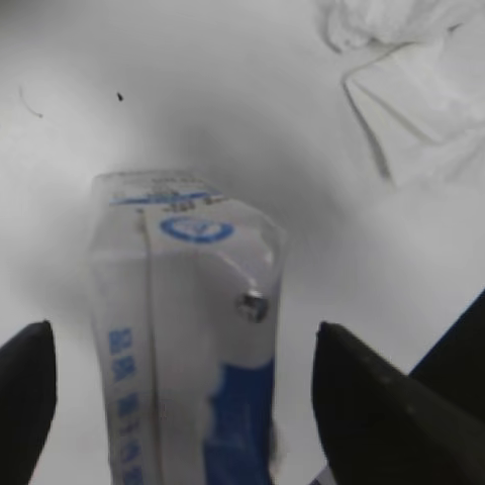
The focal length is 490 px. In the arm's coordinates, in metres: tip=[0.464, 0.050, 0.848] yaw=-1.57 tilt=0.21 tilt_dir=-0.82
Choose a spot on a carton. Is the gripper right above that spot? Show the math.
Carton: pixel (190, 303)
Spot straight below the gripper: (185, 362)
Error right in the picture ≈ -0.005 m
Error up in the picture ≈ 0.026 m
Picture right, in the arm's axes = (cos(yaw), sin(yaw)) = (cos(-1.57), sin(-1.57)) = (0.001, -1.000)
Picture up, in the arm's axes = (-sin(yaw), cos(yaw)) = (1.000, 0.001)
Move = error right × picture right + error up × picture up = -0.005 × (0.001, -1.000) + 0.026 × (1.000, 0.001) = (0.026, 0.005) m
New position = tip + move = (0.464, 0.050) + (0.026, 0.005) = (0.490, 0.055) m
Length of the move = √(0.026² + 0.005²) = 0.026 m
Lined up (within 0.02 m)? 0.026 ≥ 0.02, so no
